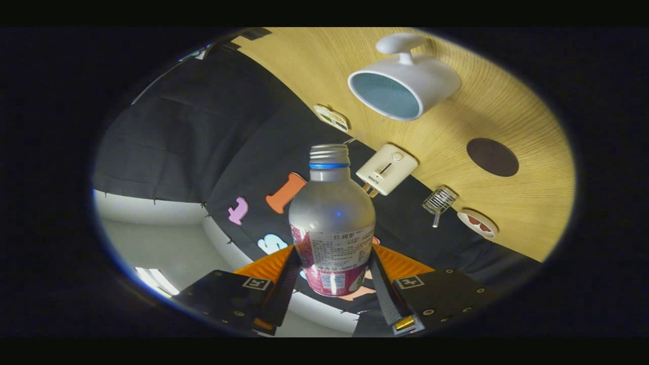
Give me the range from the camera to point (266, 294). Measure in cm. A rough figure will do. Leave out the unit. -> 6
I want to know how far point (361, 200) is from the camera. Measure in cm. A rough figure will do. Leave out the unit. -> 10
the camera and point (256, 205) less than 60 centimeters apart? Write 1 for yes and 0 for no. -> 0
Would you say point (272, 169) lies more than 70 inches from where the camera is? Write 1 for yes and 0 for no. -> 0
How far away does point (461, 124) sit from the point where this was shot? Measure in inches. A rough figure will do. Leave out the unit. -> 6
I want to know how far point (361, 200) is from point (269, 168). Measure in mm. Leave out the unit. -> 783
